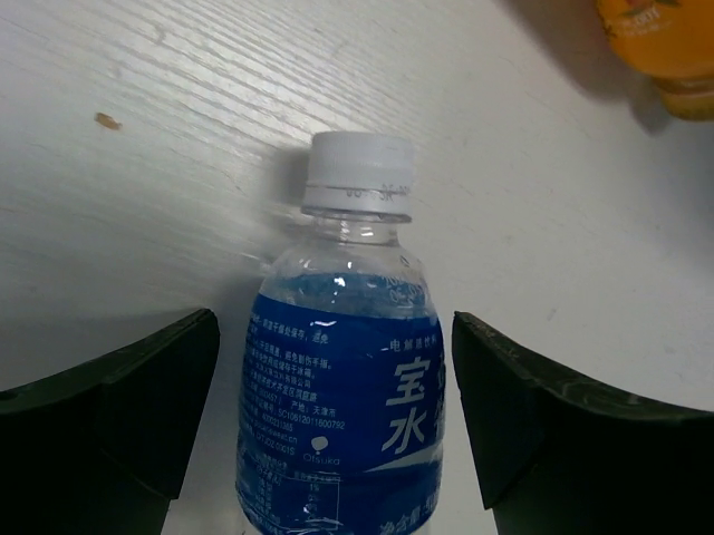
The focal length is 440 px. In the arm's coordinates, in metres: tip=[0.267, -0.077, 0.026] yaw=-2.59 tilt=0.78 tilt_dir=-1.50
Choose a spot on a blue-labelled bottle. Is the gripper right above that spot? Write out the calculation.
Blue-labelled bottle: at (340, 435)
Going straight down, the gripper lands at: (332, 320)
Error right in the image ≈ -0.018 m
Error up in the image ≈ -0.011 m
Image right, in the arm's axes = (cos(yaw), sin(yaw)) = (cos(-2.59), sin(-2.59)) = (-0.852, -0.524)
Image up, in the arm's axes = (-sin(yaw), cos(yaw)) = (0.524, -0.852)
Move = error right × image right + error up × image up = -0.018 × (-0.852, -0.524) + (-0.011) × (0.524, -0.852) = (0.010, 0.019) m
Goal = tip + move = (0.267, -0.077) + (0.010, 0.019) = (0.277, -0.058) m
Distance to move = √(0.010² + 0.019²) = 0.021 m
Lined up (within 0.02 m)? 0.021 ≥ 0.02, so no
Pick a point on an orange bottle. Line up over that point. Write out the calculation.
Orange bottle: at (663, 38)
Going straight down, the gripper lands at: (332, 320)
Error right in the image ≈ 0.118 m
Error up in the image ≈ 0.096 m
Image right, in the arm's axes = (cos(yaw), sin(yaw)) = (cos(-2.59), sin(-2.59)) = (-0.852, -0.524)
Image up, in the arm's axes = (-sin(yaw), cos(yaw)) = (0.524, -0.852)
Move = error right × image right + error up × image up = 0.118 × (-0.852, -0.524) + 0.096 × (0.524, -0.852) = (-0.050, -0.144) m
Goal = tip + move = (0.267, -0.077) + (-0.050, -0.144) = (0.217, -0.221) m
Distance to move = √((-0.050)² + (-0.144)²) = 0.152 m
Lined up before the move (within 0.02 m)? 0.152 ≥ 0.02, so no
